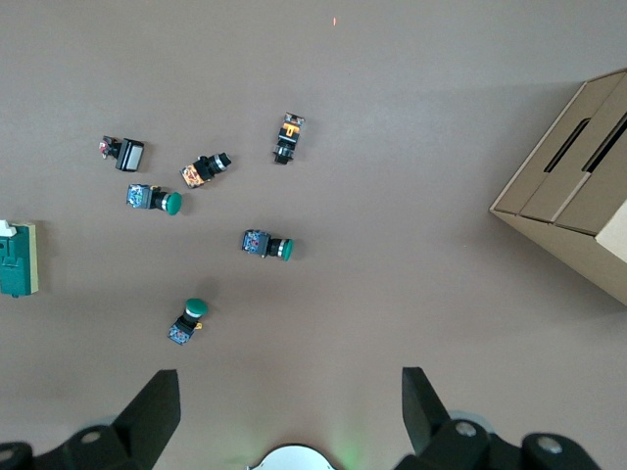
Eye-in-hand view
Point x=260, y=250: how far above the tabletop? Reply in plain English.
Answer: Its height is 31 millimeters.
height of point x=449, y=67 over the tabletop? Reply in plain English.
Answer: It's 0 millimeters up.
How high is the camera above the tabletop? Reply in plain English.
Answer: The camera is at 626 millimeters.
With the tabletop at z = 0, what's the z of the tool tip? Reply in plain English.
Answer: The drop is 476 millimeters.
